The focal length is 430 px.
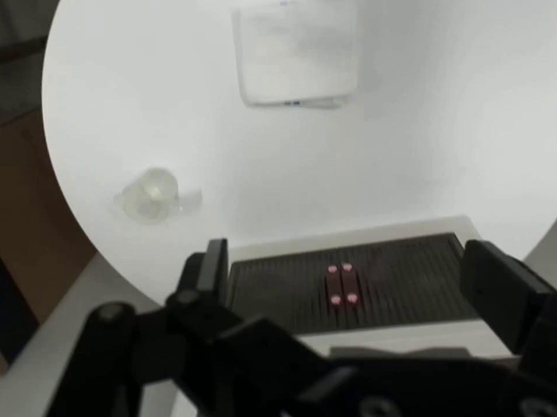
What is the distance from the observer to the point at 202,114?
71.9 cm

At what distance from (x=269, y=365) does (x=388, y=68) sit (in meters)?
0.649

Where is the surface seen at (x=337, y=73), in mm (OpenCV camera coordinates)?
(92, -212, 670)

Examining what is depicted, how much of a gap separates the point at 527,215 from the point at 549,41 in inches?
11.17

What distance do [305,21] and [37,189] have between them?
1.013 m

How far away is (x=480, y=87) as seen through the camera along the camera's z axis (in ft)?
2.171

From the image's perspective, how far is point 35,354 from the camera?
3.781 feet

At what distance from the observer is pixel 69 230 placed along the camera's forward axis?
1.377 metres

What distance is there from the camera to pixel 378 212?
772 mm

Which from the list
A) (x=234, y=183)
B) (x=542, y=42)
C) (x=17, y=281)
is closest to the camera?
(x=542, y=42)

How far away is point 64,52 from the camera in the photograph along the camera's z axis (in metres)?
0.683

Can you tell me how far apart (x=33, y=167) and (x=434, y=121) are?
114.5 cm

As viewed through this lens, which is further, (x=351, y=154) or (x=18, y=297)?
(x=18, y=297)

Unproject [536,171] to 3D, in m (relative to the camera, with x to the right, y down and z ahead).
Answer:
(0.422, -0.061, 0.713)

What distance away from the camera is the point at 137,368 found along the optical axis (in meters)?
0.099

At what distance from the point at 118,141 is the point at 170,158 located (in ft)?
0.315

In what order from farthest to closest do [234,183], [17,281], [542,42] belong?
1. [17,281]
2. [234,183]
3. [542,42]

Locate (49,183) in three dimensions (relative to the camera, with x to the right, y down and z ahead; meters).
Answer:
(-0.721, -0.079, 1.314)

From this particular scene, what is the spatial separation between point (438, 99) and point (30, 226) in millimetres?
1135

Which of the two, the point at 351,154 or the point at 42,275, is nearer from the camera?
the point at 351,154

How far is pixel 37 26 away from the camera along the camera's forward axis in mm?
1447

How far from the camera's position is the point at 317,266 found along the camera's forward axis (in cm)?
72.5

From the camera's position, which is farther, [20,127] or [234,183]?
[20,127]
